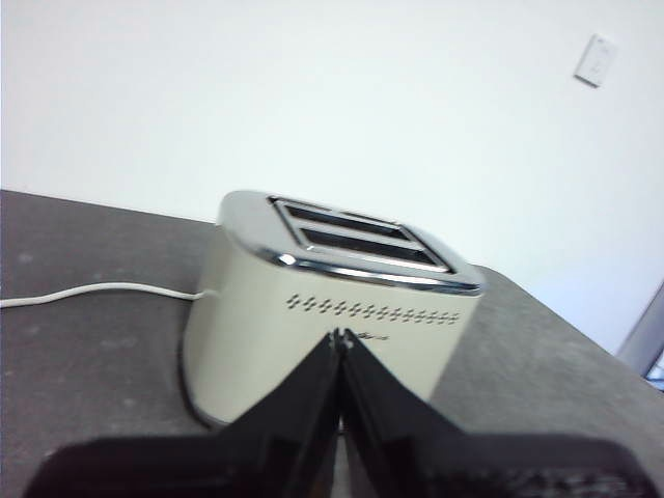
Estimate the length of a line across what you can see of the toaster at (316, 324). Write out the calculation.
True size ≈ 23.8 cm
Edge pixels: (199, 298), (450, 354)
Size in the image = √((450 - 199)² + (354 - 298)²) = 257 px
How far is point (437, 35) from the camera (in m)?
0.828
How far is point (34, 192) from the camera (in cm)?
68.3
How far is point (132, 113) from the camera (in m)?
0.688
